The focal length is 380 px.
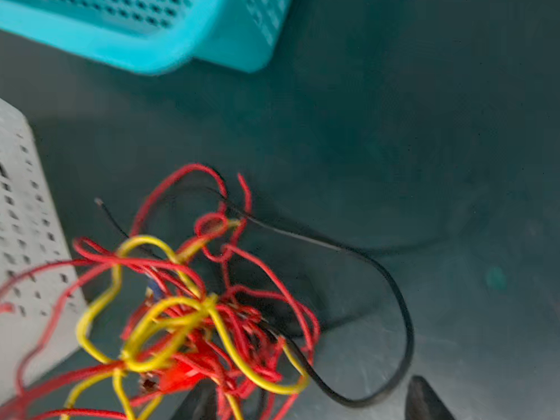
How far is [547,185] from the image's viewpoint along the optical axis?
0.600ft

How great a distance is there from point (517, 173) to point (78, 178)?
313 mm

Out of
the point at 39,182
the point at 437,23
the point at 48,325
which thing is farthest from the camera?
the point at 39,182

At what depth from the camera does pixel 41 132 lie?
1.114ft

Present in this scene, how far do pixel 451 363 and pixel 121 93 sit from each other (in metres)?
0.29

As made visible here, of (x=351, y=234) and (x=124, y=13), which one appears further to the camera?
(x=124, y=13)

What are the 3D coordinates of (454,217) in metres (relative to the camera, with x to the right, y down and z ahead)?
(0.095, 0.003, 0.200)

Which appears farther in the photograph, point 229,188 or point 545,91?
point 229,188

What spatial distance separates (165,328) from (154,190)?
111 mm

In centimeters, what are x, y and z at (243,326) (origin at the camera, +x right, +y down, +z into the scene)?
(-1.9, 5.9, 21.3)

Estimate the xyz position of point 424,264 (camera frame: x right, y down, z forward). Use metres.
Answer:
(0.080, 0.027, 0.205)

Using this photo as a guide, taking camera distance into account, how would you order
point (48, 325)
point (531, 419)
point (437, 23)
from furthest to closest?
1. point (48, 325)
2. point (437, 23)
3. point (531, 419)

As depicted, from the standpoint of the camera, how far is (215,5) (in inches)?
5.89

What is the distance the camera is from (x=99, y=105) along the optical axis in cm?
31.6

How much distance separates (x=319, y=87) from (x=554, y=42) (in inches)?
5.09

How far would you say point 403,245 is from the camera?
0.21 metres

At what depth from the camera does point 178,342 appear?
20.1cm

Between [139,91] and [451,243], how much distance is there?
0.25 meters

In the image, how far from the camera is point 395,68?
219mm

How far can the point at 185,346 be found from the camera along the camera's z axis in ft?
0.69

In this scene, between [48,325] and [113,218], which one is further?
[113,218]

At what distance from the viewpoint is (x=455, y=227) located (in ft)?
0.65

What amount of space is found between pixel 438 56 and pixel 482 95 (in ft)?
0.11
